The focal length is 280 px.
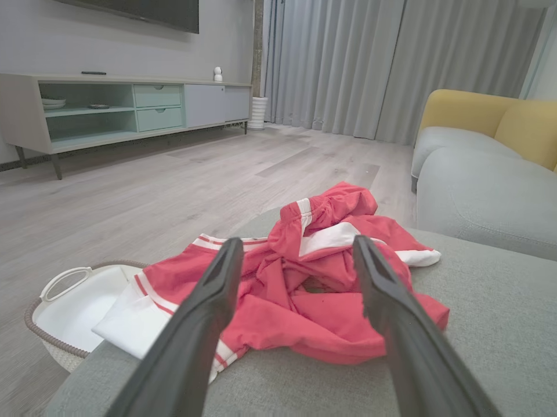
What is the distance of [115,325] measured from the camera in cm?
26.6

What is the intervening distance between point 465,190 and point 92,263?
1.177 meters

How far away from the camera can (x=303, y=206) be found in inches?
10.52

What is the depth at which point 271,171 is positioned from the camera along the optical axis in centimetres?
199.6

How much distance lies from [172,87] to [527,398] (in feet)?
7.664

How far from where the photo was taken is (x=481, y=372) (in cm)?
22.1

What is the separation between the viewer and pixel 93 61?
191.2 cm

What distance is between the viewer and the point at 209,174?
1.811 m

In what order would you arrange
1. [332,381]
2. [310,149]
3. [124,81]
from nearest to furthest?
[332,381] → [124,81] → [310,149]

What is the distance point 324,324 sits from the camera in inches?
9.30

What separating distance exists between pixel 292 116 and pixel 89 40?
2638 mm

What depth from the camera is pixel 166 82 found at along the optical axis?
198.8 cm

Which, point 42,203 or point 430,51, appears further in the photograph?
point 430,51

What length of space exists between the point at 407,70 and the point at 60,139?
345.7cm

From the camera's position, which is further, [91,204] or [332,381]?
[91,204]

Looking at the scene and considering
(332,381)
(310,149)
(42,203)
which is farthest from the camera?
(310,149)

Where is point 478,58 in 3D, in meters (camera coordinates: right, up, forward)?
(2.209, 1.668, 3.001)

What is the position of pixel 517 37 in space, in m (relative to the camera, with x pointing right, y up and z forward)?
(2.514, 1.814, 2.797)

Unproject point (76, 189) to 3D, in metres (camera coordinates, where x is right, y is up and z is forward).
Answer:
(-1.001, 0.096, 1.445)

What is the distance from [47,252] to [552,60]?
147.54 inches

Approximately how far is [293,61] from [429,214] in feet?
11.615

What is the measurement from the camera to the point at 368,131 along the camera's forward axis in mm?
3715

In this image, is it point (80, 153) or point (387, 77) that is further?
point (387, 77)
